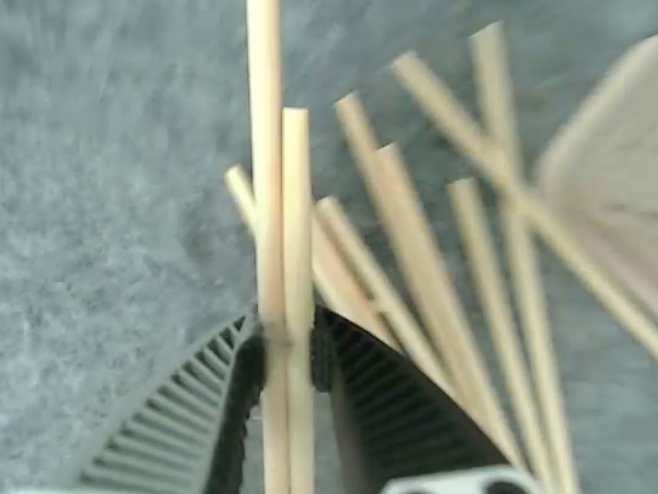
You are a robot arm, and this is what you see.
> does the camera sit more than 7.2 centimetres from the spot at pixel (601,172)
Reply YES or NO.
YES
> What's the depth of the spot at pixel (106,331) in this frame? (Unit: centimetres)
17.5 centimetres
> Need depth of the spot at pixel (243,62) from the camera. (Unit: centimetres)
16.3 centimetres
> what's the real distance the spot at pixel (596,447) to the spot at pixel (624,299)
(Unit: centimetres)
6.0 centimetres
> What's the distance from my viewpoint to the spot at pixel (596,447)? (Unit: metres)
0.217 metres
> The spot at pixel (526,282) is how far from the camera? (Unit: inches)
7.6 inches
